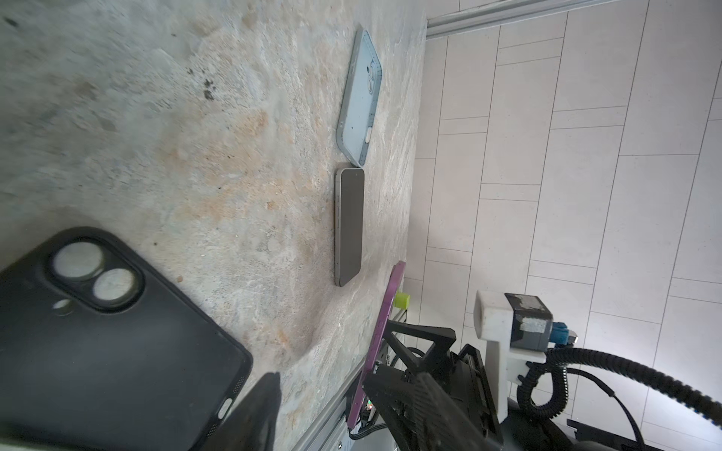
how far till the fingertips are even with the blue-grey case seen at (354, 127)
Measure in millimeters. 301 millimeters.
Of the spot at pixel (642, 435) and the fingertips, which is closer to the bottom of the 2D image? The spot at pixel (642, 435) is nearer the bottom of the 2D image than the fingertips.
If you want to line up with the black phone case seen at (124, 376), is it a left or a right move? The black phone case seen at (124, 376)? left.
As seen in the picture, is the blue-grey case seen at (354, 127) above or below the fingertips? The blue-grey case seen at (354, 127) appears above the fingertips in the picture.
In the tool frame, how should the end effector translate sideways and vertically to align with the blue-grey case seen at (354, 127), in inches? Aligning the claw with the blue-grey case seen at (354, 127) in the gripper's own frame takes 0.5 inches to the right and 2.5 inches up.
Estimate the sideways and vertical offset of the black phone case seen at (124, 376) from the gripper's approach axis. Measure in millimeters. Go 117 millimeters to the left and 32 millimeters down.
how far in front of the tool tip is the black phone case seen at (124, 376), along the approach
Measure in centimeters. The black phone case seen at (124, 376): 2.9 centimeters.
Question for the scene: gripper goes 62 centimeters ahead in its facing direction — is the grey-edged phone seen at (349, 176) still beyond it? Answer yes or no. no
